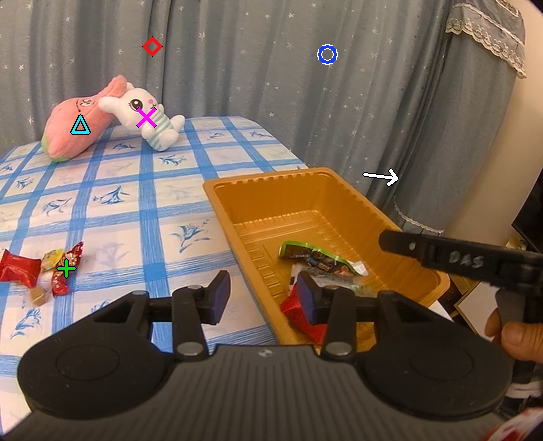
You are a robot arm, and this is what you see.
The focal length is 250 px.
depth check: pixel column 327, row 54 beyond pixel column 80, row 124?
yep
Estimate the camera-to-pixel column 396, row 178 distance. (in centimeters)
128.0
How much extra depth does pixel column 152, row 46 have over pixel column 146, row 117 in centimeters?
9.2
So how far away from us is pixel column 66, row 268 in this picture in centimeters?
22.4
